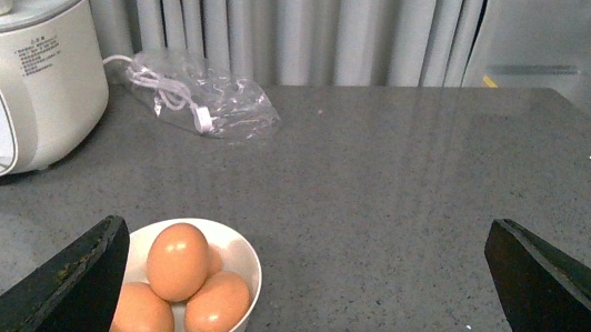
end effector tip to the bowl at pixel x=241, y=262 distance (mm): 255
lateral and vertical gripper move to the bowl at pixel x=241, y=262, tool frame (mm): left: 26, down: 189
